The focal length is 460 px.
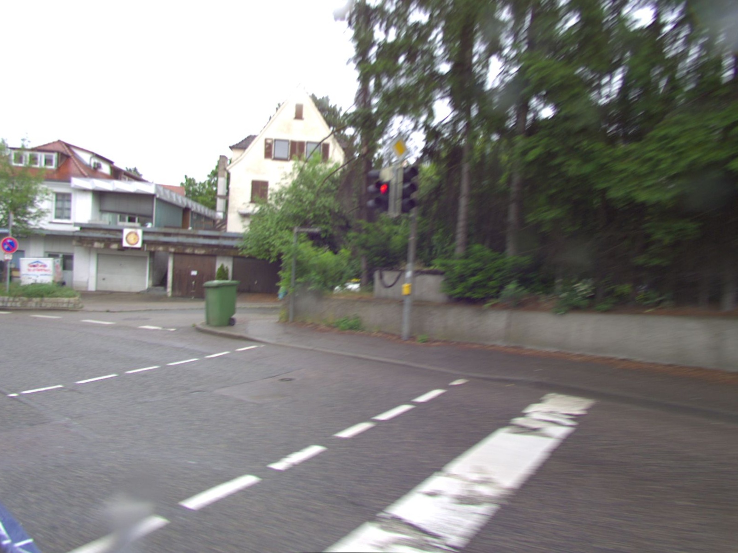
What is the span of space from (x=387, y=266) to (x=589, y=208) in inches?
179

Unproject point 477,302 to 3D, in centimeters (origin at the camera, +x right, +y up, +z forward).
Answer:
(201, -48, 862)

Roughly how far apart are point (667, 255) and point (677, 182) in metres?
1.08

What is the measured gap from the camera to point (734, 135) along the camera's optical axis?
18.9ft

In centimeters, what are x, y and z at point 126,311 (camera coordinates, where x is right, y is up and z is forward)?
(-1140, -159, 2121)

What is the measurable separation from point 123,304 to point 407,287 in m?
22.3

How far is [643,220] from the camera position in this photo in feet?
23.6

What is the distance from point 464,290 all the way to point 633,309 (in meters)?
2.77

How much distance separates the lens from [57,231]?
2754 cm

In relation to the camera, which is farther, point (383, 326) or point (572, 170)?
point (383, 326)

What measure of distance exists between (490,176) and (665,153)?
4013 millimetres

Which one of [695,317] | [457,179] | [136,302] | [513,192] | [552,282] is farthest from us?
[136,302]

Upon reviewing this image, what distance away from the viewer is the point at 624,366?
6.87 m

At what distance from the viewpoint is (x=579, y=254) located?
8341 mm

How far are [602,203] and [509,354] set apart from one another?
9.32 ft

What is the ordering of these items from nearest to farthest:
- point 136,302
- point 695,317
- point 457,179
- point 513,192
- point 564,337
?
point 695,317
point 564,337
point 513,192
point 457,179
point 136,302

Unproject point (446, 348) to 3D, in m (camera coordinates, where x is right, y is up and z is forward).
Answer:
(1.47, -1.33, 8.81)

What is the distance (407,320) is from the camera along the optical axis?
9033 millimetres

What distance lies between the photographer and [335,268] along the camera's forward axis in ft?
38.1

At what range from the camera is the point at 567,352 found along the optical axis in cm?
747

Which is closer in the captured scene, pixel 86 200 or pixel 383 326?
pixel 383 326

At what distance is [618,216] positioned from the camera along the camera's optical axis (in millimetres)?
7635
